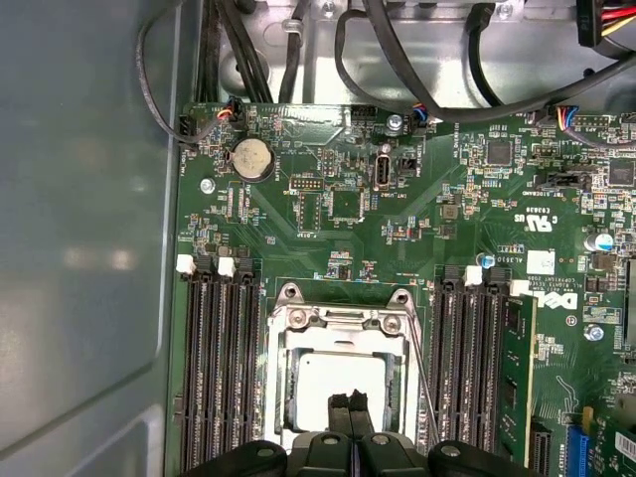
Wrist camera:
Prompt: The spot at pixel column 169, row 222 is how far from the camera?
Response: ~0.201 meters

Prompt: The spot at pixel column 597, row 227: less than 0.09 meters from camera? (Y/N)
Response: N

Prompt: How far is the spot at pixel column 334, row 314 from me, looking through this camera?
Response: ~0.192 meters

Prompt: Please tell me the depth of the spot at pixel column 267, row 419 as seen from the camera.
Response: ~0.200 meters

Prompt: Estimate the distance from the camera to the spot at pixel column 604, row 100.
Response: ~0.200 meters

Prompt: How far away does the spot at pixel column 100, row 42 sit from the point where this was shot?
Response: ~0.142 meters

